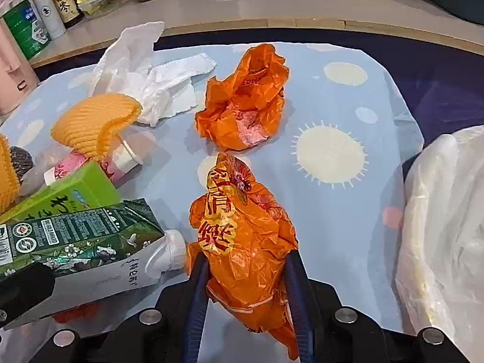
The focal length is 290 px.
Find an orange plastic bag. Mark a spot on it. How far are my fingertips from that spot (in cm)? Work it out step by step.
Where the fingertips would meet: pixel (251, 269), depth ≈ 12.9 cm
Orange plastic bag: pixel (240, 115), depth ≈ 24.2 cm
Forward = object depth - fingertip depth = 24.2 - 12.9 = 11.3 cm
Right of the fingertips ≈ -0.8 cm
Down from the fingertips ≈ -9.9 cm
Distance = √(forward² + right² + down²) = √(11.3² + (-0.8)² + (-9.9)²) = 15.0 cm
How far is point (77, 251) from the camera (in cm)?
13.4
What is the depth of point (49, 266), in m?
0.117
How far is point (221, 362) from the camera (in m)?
0.156
